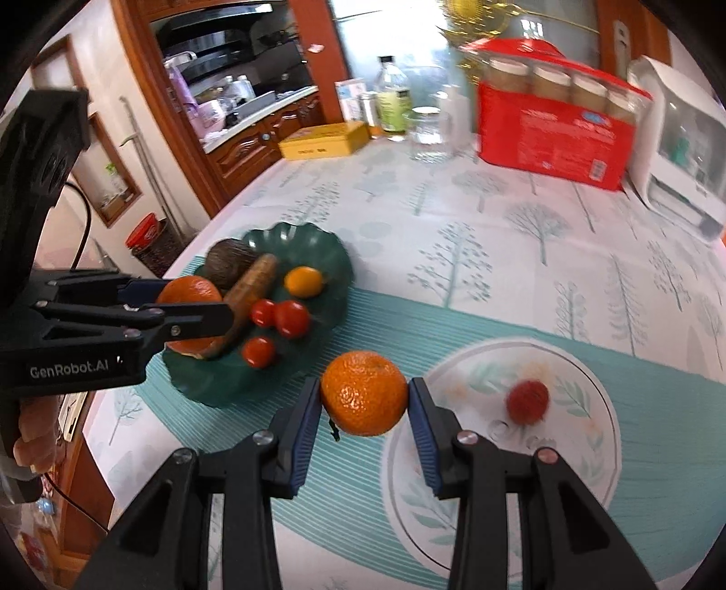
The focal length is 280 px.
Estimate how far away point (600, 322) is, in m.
0.201
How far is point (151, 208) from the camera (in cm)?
108.5
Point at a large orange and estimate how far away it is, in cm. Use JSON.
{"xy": [364, 390], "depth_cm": 10.6}
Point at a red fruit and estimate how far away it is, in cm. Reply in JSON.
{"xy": [527, 400], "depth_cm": 16.1}
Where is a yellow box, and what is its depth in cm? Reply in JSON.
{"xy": [334, 140], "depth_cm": 47.9}
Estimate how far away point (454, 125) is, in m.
0.415
